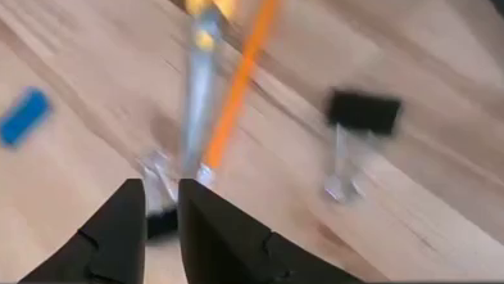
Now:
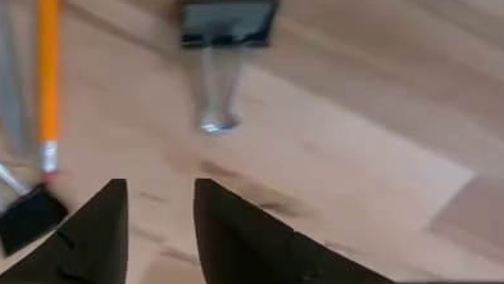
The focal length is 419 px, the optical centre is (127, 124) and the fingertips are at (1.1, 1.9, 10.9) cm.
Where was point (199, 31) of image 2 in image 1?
[337, 117]
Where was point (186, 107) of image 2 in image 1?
[317, 175]
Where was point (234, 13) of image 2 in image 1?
[365, 109]
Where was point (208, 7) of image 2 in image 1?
[346, 100]
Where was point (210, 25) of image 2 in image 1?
[347, 112]
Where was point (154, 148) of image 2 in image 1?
[282, 200]
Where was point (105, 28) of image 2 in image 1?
[273, 103]
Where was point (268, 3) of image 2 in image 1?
[393, 104]
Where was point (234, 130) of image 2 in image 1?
[351, 203]
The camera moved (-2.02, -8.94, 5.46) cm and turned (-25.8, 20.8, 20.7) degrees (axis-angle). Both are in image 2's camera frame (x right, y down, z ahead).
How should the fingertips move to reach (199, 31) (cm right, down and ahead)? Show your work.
In image 1: (337, 117)
Lens distortion: small
Corrected for the turn = (337, 117) rotated by (25.8, -20.8, -20.7) degrees = (136, -126)
Disparity in y = -126 - 31 = -157 px
Pixels from centre = -126 - 124 = -250 px
Depth = (focal length × move down - pixels from centre × move ahead) / disparity = (419 × (-8.94) - (-250) × 5.46) / (-157) = (-3745.86 - (-1365)) / (-157) = -2380.86 / (-157) = 15.2 cm
Right of the camera = (x - centre x) × depth / focal length = (199 - 127) × 15.2 / 419 = 2.6 cm
Down from the camera = (y - centre y) × depth / focal length = (31 - 124) × 15.2 / 419 = -3.4 cm
From the fingertips = (right, down, depth) - fingertips = (2.6, -3.4, 15.2) - (1.1, 1.9, 10.9) = (1.5, -5.3, 4.3) cm
Would the fingertips close on that exact spot? no
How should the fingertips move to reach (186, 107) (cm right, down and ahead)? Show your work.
In image 1: (317, 175)
Lens distortion: small
Corrected for the turn = (317, 175) rotated by (25.8, -20.8, -20.7) degrees = (133, -57)
Disparity in y = -57 - 107 = -164 px
Pixels from centre = -57 - 124 = -181 px
Depth = (focal length × move down - pixels from centre × move ahead) / disparity = (419 × (-8.94) - (-181) × 5.46) / (-164) = (-3745.86 - (-988.26)) / (-164) = -2757.6 / (-164) = 16.8 cm
Right of the camera = (x - centre x) × depth / focal length = (186 - 127) × 16.8 / 419 = 2.4 cm
Down from the camera = (y - centre y) × depth / focal length = (107 - 124) × 16.8 / 419 = -0.7 cm
From the fingertips = (right, down, depth) - fingertips = (2.4, -0.7, 16.8) - (1.1, 1.9, 10.9) = (1.3, -2.6, 5.9) cm
Would the fingertips close on that exact spot? no
